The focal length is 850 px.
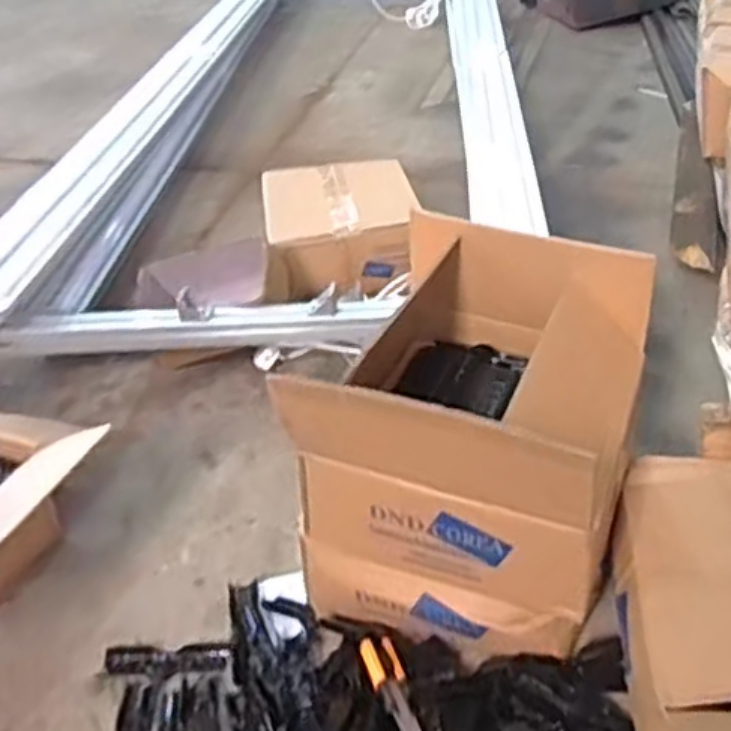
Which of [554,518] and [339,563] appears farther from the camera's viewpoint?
[339,563]

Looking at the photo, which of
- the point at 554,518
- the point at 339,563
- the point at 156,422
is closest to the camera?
the point at 554,518

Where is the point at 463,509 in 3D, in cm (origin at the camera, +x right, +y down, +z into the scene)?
(10.1, 13.2, 87.0)

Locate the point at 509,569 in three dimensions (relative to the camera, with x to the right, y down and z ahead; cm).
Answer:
(15.0, 19.5, 89.6)

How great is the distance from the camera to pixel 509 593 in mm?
913

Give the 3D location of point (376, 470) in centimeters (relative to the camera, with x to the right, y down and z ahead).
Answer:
(1.9, 9.3, 88.0)

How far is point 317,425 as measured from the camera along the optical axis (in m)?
0.862

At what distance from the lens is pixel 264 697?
3.281 feet

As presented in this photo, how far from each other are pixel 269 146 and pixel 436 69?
0.610 meters

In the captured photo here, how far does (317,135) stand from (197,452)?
1.237 m

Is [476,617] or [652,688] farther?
[476,617]

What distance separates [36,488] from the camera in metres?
1.069

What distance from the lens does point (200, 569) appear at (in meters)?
1.182

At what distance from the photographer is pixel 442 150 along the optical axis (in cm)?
225.3

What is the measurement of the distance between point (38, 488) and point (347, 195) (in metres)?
0.753

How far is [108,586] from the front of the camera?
3.829 ft

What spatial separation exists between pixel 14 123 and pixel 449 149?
1169 mm

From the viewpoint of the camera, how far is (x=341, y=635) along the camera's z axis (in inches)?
41.67

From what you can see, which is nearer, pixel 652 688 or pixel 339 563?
pixel 652 688

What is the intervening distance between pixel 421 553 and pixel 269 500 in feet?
1.194

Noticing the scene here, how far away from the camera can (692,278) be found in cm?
149.3

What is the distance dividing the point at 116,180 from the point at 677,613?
132.8 centimetres

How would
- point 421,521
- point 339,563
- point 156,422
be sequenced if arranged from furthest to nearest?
point 156,422, point 339,563, point 421,521
